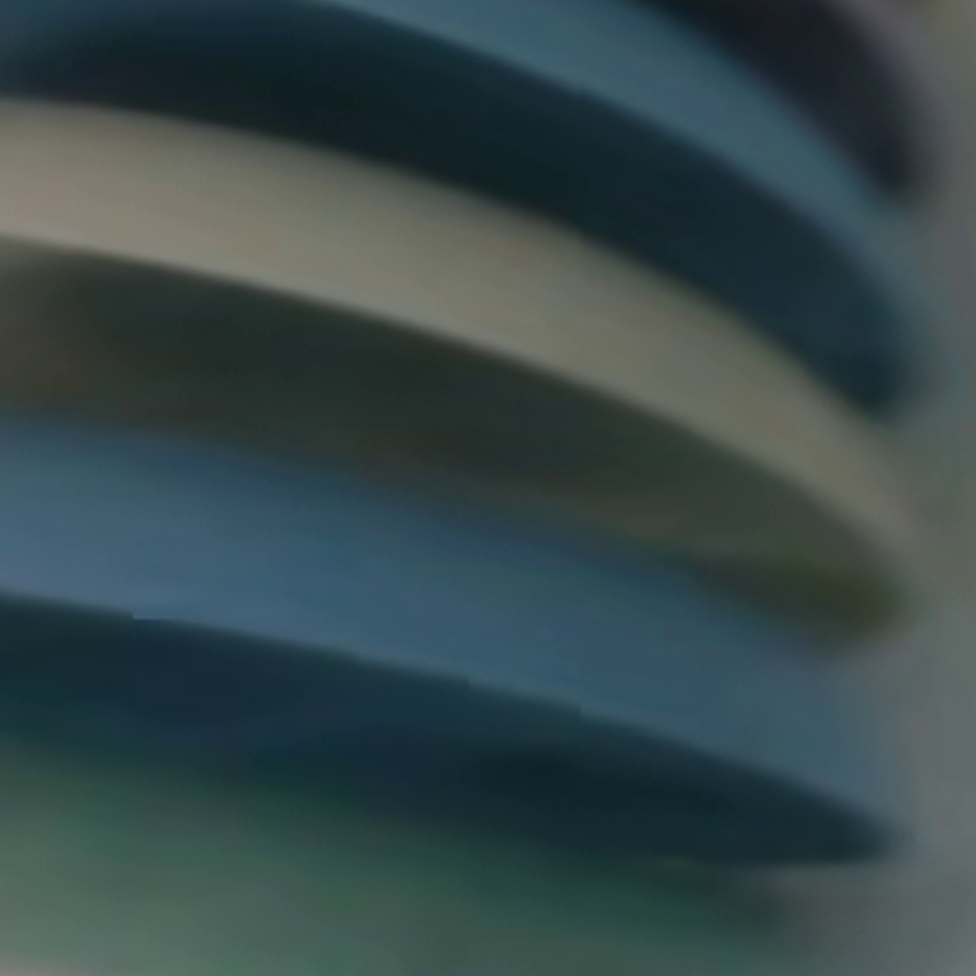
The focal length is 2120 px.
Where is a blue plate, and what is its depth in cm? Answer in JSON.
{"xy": [124, 592], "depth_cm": 23.0}
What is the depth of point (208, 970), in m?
0.23
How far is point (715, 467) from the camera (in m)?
0.28
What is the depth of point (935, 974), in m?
0.37
